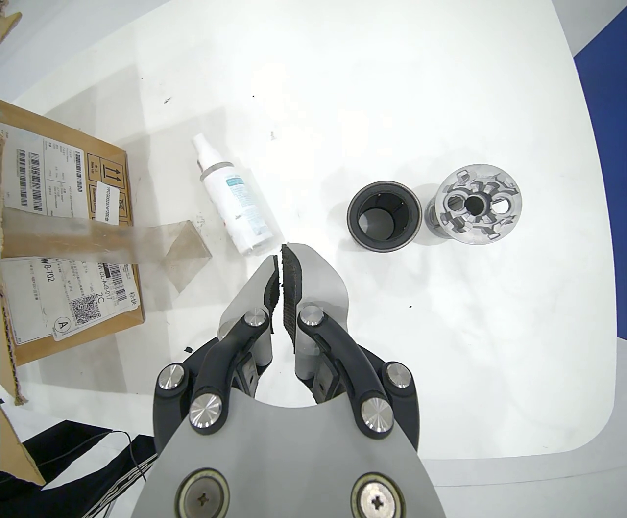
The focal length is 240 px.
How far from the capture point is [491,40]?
20.3 cm

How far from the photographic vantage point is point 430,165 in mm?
221

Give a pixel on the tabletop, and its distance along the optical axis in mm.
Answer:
[392, 97], 227 mm

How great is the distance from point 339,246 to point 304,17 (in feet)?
0.854

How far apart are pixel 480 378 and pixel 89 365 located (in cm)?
50.2

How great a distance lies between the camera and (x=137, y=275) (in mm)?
304

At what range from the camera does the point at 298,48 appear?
0.818 ft

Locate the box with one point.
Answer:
(63, 221)

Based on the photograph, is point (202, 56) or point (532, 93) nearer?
point (532, 93)

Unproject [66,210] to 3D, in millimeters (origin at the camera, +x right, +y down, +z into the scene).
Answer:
(-243, -44, 230)

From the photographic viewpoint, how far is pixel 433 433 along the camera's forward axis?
0.731 feet

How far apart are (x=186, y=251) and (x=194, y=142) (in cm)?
13.0

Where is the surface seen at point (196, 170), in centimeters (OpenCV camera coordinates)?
(-13.0, -9.8, 28.2)

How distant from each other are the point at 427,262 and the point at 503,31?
0.793 ft

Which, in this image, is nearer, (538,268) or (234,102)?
(538,268)

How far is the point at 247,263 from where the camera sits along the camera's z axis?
26.8 centimetres

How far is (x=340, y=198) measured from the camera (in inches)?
9.52

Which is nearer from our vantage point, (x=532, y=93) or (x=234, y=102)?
(x=532, y=93)

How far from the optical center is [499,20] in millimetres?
200
